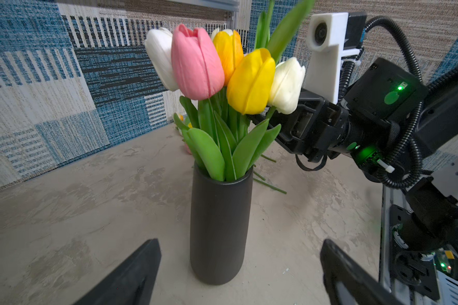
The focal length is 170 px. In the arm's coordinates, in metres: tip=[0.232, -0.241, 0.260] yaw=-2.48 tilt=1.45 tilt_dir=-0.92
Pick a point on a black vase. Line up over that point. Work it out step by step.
Black vase: at (220, 228)
Spot straight below the gripper: below the image
Offset right in the image ≈ -0.011 m
Offset up in the image ≈ 0.076 m
Image right, in the arm's axes = (cos(yaw), sin(yaw)) = (cos(-2.48), sin(-2.48)) = (-0.789, -0.614)
Image up, in the arm's axes = (-sin(yaw), cos(yaw)) = (0.614, -0.789)
Move = offset right · image right + offset up · image up = -0.011 · (-0.789, -0.614) + 0.076 · (0.614, -0.789) = (0.055, -0.053) m
New position = tip + move = (0.232, -0.241) + (0.055, -0.053) = (0.287, -0.294) m
Length of the move = √(0.055² + (-0.053)²) = 0.076 m
Lined up before the move (within 0.02 m)? 0.076 ≥ 0.02, so no
